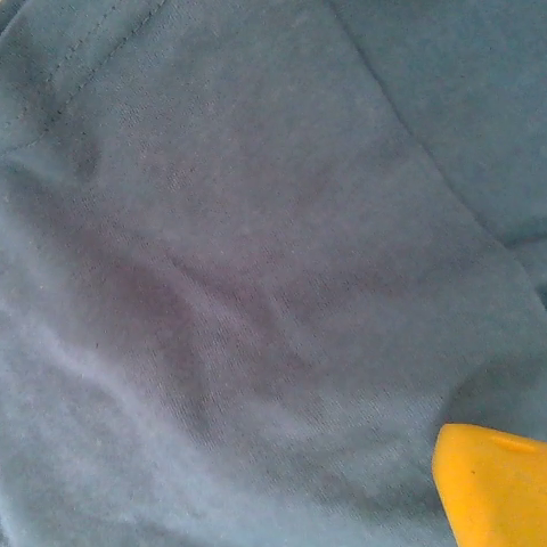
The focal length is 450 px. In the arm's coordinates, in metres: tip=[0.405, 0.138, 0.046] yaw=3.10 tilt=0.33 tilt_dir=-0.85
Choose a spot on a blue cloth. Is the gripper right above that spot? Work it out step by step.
Blue cloth: pixel (213, 250)
Going straight down, the gripper lands at: (241, 381)
Offset right in the image: about -0.008 m
Offset up in the image: about 0.037 m
Image right, in the arm's axes = (cos(yaw), sin(yaw)) = (cos(3.10), sin(3.10)) = (-0.999, 0.042)
Image up, in the arm's axes = (-sin(yaw), cos(yaw)) = (-0.042, -0.999)
Move = offset right * image right + offset up * image up = -0.008 * (-0.999, 0.042) + 0.037 * (-0.042, -0.999) = (0.006, -0.037) m
New position = tip + move = (0.405, 0.138) + (0.006, -0.037) = (0.411, 0.101) m
Distance to move = sqrt(0.006^2 + (-0.037)^2) = 0.037 m
Lined up (within 0.02 m)? 0.037 >= 0.02, so no
